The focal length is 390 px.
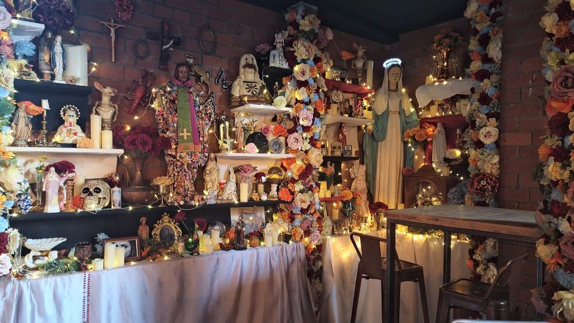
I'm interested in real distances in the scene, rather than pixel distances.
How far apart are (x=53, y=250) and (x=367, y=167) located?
3.11 metres

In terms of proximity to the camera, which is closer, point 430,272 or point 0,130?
point 0,130

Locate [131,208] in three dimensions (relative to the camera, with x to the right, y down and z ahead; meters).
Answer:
(-1.09, 0.33, 2.74)

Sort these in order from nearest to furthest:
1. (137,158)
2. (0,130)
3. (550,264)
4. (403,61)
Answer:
(550,264), (0,130), (137,158), (403,61)

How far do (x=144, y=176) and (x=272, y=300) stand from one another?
57.0 inches

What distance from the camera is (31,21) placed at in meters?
2.46

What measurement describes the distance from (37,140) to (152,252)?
1055 millimetres

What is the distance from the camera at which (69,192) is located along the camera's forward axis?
8.50 feet

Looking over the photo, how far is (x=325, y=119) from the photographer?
149 inches

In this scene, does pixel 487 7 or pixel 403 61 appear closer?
pixel 487 7

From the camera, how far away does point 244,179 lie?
340cm

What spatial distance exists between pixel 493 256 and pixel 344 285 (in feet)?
4.32

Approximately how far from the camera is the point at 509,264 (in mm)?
2102

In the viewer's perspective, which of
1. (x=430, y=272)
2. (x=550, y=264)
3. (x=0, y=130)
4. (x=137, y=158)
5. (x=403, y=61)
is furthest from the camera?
(x=403, y=61)

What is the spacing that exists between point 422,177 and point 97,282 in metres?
2.97

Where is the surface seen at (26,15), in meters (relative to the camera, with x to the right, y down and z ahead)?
(-1.62, -0.91, 2.44)

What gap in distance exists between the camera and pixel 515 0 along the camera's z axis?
2.88 metres

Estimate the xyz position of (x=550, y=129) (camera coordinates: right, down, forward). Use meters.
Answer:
(1.19, -0.14, 1.77)

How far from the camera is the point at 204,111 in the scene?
314 cm

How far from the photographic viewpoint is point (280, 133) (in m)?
3.61

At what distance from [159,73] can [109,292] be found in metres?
1.67

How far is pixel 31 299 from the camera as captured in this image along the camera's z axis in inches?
88.9

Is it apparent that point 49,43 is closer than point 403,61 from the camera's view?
Yes
